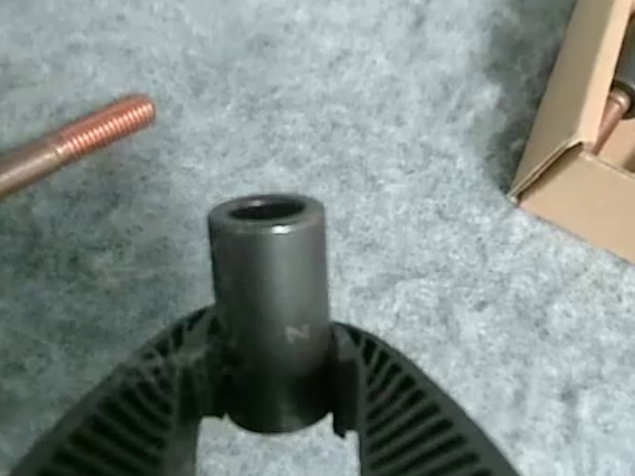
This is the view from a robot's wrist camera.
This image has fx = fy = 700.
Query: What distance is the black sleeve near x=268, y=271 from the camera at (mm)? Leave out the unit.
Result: 102
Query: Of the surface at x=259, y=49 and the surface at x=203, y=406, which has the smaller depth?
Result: surface at x=203, y=406
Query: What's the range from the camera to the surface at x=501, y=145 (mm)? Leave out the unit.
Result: 216
